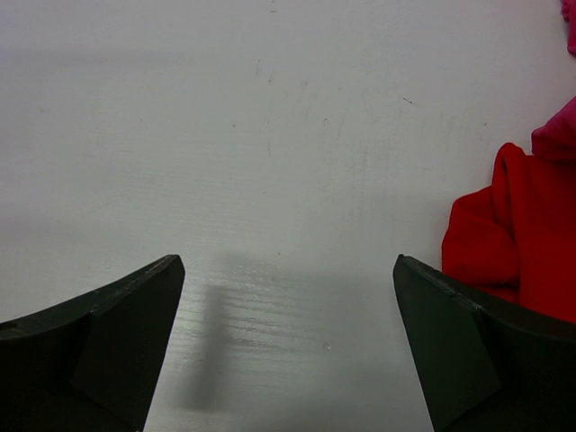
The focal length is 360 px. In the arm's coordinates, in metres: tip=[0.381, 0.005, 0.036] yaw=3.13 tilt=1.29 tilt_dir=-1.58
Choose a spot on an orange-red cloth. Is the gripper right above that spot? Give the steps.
Orange-red cloth: pixel (508, 245)
Going straight down, the gripper lands at: (287, 283)
Offset right in the image ≈ 0.101 m
Offset up in the image ≈ 0.011 m
Image right, in the arm's axes = (cos(yaw), sin(yaw)) = (cos(3.13), sin(3.13)) = (-1.000, 0.012)
Image up, in the arm's axes = (-sin(yaw), cos(yaw)) = (-0.012, -1.000)
Move = offset right × image right + offset up × image up = 0.101 × (-1.000, 0.012) + 0.011 × (-0.012, -1.000) = (-0.101, -0.010) m
Goal = tip + move = (0.381, 0.005) + (-0.101, -0.010) = (0.280, -0.005) m
Length of the move = √((-0.101)² + (-0.010)²) = 0.101 m
Lined up (within 0.02 m)? 0.101 ≥ 0.02, so no
